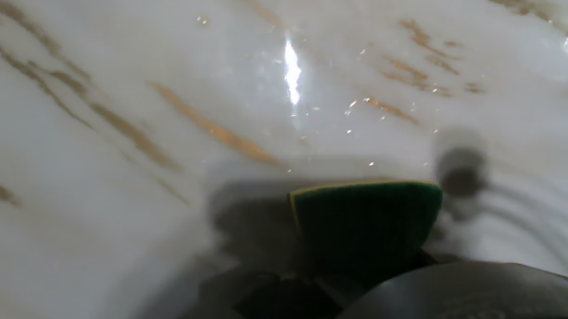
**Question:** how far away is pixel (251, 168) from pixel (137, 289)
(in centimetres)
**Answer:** ~8.1 centimetres

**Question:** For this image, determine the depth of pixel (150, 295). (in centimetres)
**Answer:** ~21.4 centimetres

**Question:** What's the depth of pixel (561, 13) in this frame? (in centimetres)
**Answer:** ~21.3 centimetres

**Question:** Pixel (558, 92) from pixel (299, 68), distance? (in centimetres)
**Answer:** ~13.3 centimetres

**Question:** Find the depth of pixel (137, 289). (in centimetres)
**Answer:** ~21.3 centimetres

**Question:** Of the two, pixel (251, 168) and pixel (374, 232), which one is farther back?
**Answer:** Pixel (251, 168)

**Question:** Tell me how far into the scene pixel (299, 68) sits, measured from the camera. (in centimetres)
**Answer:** ~21.0 centimetres

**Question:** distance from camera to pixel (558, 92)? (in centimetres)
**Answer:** ~21.6 centimetres

